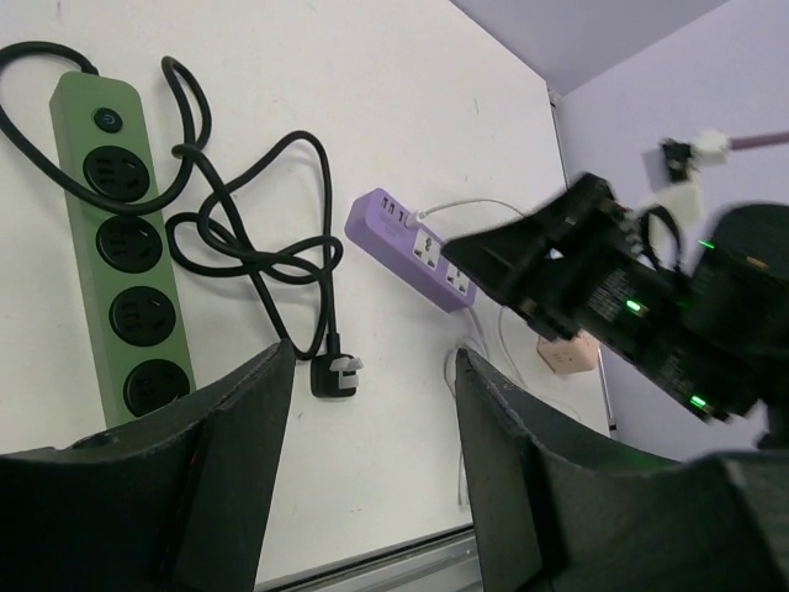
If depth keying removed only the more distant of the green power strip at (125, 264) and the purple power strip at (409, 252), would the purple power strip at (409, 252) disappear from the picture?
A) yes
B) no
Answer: A) yes
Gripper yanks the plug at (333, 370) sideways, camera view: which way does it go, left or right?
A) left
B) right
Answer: B) right
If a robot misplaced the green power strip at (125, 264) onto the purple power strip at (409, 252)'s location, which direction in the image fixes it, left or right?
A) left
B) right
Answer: A) left
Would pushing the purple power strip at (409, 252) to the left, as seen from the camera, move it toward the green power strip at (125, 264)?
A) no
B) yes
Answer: B) yes
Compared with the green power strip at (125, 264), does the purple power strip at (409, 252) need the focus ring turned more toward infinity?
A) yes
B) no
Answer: A) yes
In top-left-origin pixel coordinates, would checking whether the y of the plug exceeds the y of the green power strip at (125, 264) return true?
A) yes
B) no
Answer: A) yes
